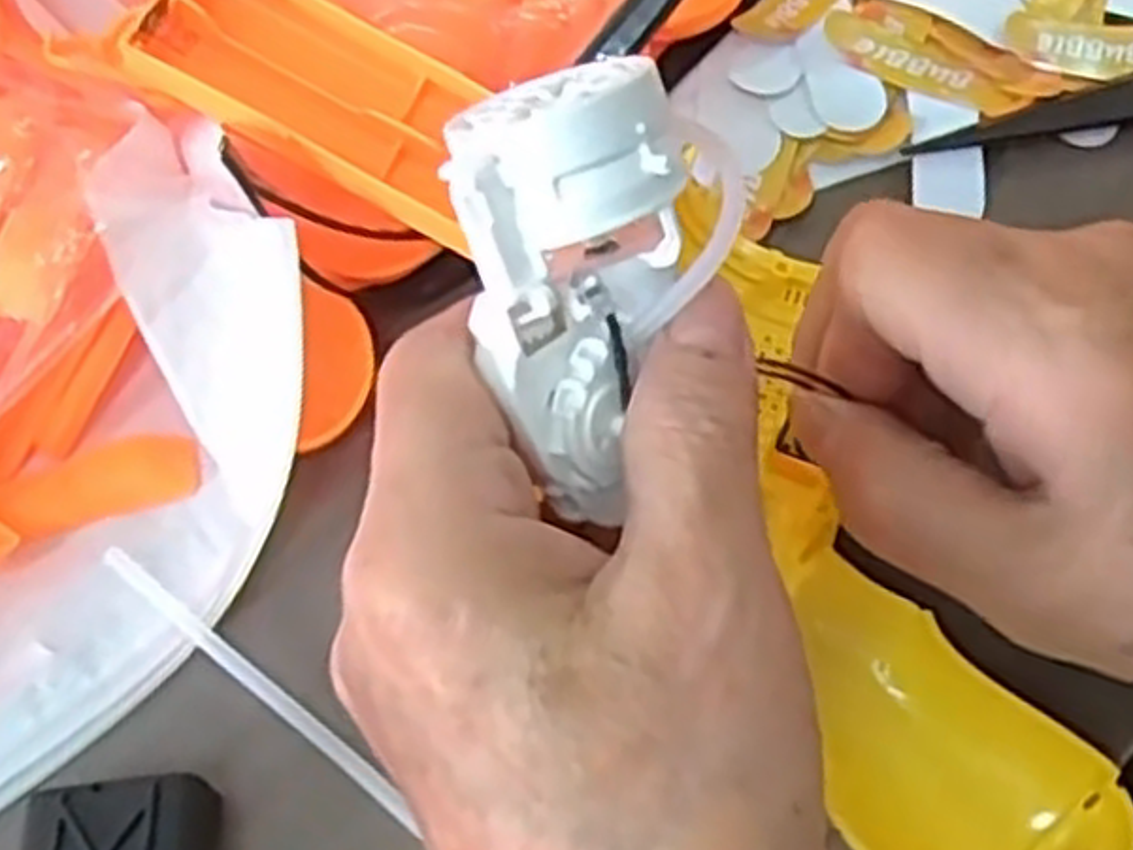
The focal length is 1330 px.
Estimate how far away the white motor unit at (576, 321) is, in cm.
21.9
